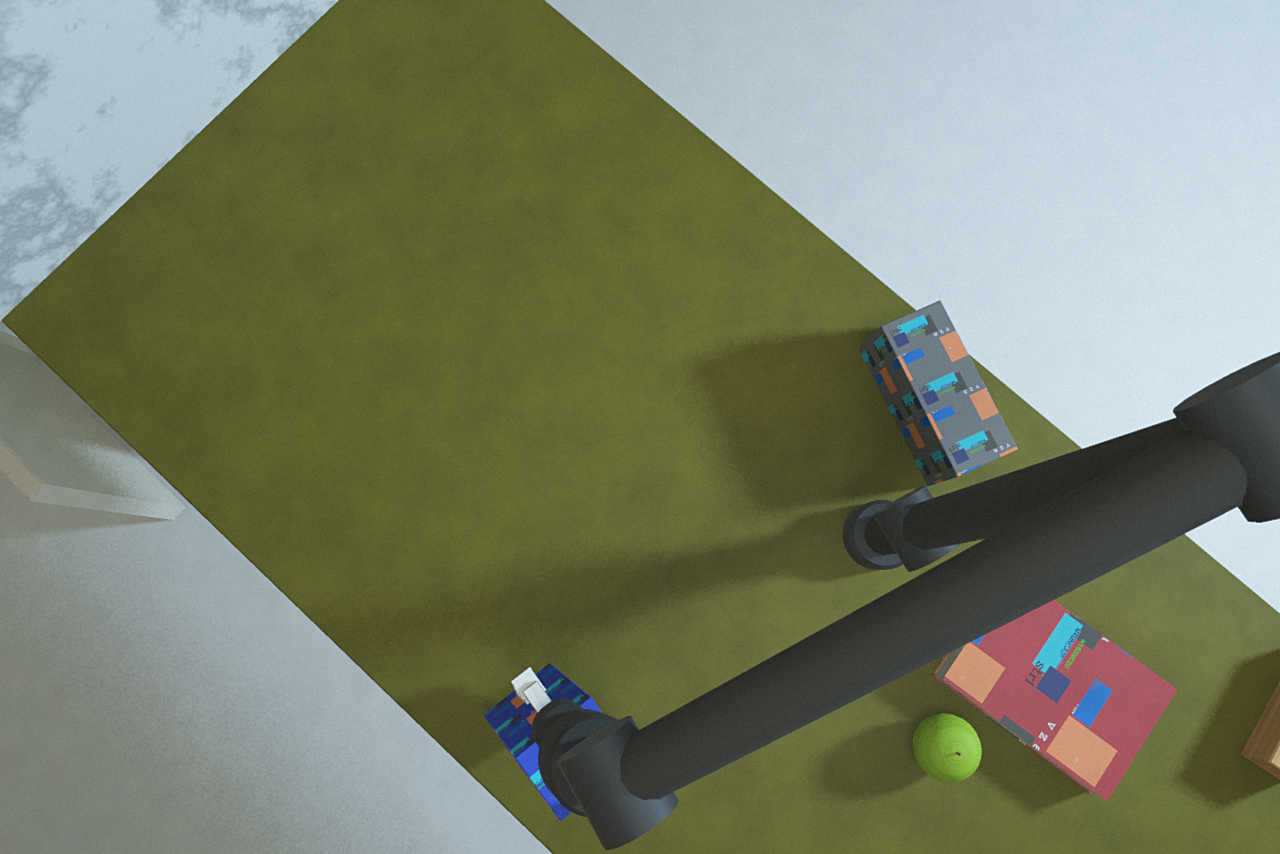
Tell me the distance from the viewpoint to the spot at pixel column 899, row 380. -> About 894 millimetres.
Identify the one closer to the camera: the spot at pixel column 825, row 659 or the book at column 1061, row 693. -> The spot at pixel column 825, row 659.
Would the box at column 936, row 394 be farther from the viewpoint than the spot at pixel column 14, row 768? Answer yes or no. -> No.
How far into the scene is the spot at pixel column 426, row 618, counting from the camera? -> About 919 millimetres.
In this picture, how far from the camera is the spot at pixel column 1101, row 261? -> About 1895 millimetres.
